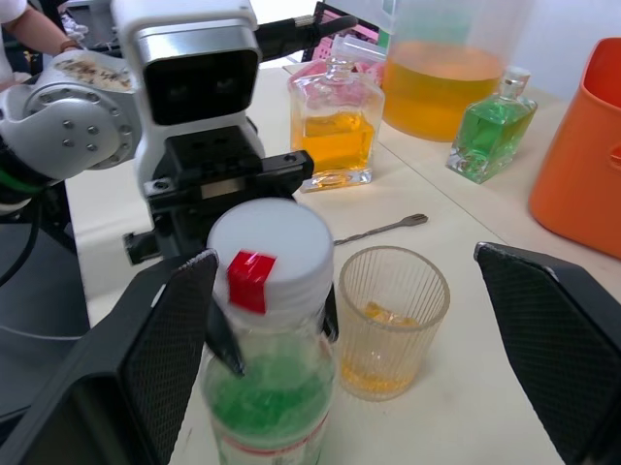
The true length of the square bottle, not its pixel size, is 14 centimeters.
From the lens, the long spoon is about 40 centimeters away.
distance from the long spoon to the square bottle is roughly 12 centimeters
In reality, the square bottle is 10 centimeters wide.
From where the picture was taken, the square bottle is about 41 centimeters away.
